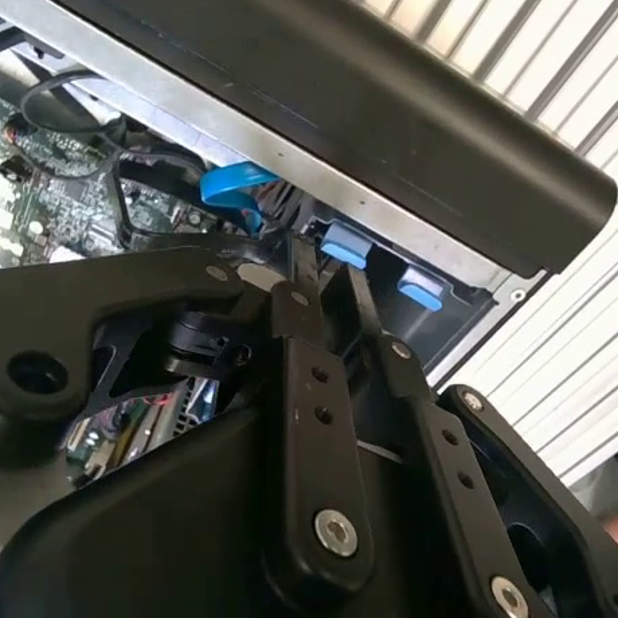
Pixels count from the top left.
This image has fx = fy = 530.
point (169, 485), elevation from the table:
27.5 cm
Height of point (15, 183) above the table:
1.7 cm
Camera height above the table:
31.9 cm
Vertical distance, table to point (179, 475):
27.3 cm
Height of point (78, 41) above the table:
16.7 cm
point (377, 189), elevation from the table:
16.7 cm
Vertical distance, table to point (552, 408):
0.0 cm
